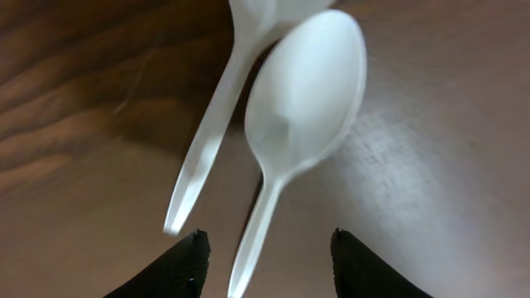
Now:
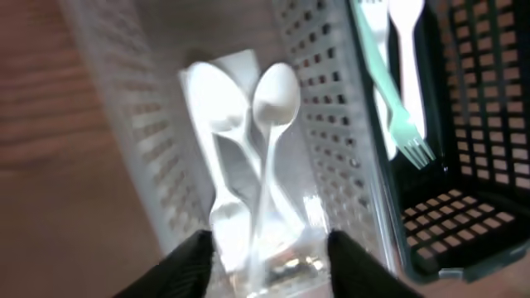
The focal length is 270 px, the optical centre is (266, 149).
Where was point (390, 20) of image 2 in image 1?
out of view
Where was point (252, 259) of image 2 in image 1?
out of view
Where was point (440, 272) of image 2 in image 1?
out of view
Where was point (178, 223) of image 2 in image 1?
out of view
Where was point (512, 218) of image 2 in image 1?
out of view
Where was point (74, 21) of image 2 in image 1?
out of view
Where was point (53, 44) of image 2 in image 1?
out of view
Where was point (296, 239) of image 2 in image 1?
out of view
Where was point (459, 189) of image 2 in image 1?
out of view
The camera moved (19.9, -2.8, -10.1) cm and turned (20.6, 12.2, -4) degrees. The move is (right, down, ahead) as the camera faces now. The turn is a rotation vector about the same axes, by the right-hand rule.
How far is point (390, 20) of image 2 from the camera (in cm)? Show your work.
Match in image 1: out of view, so can't triangulate
Depth by eye ≈ 22.5 cm
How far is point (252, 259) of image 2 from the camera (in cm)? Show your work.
Match in image 1: out of view, so can't triangulate
Depth by eye ≈ 25.1 cm
